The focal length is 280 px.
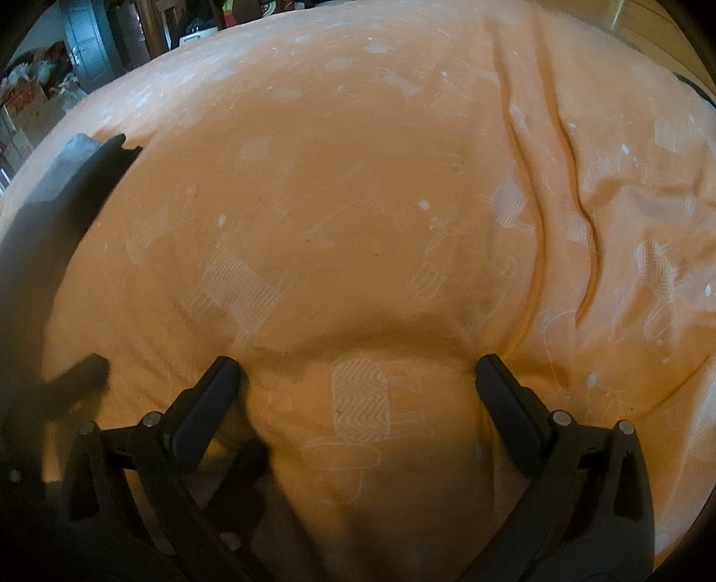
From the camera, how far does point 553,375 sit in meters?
0.092

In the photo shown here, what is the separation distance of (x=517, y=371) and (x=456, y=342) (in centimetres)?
3.1

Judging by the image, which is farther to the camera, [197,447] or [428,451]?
[428,451]

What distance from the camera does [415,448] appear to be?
0.088m

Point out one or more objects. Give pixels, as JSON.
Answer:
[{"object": "sheet", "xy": [358, 202]}, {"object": "garment", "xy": [49, 211]}]

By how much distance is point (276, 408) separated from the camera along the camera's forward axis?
0.324 feet

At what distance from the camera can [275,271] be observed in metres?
0.120

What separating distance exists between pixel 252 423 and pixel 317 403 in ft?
0.098

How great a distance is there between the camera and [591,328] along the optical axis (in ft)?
0.305

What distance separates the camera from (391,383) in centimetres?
10.0

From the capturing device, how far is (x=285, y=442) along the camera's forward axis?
9.3cm

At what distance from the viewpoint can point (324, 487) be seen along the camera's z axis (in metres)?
0.084

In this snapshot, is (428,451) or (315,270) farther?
(315,270)

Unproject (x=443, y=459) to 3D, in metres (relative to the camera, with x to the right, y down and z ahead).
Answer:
(0.033, 0.065, 0.086)

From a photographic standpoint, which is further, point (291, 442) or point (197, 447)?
point (291, 442)

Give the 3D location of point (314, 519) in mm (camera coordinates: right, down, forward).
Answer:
(-16, 89, 77)

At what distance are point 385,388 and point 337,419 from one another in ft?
0.071

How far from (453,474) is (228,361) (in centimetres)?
9.8
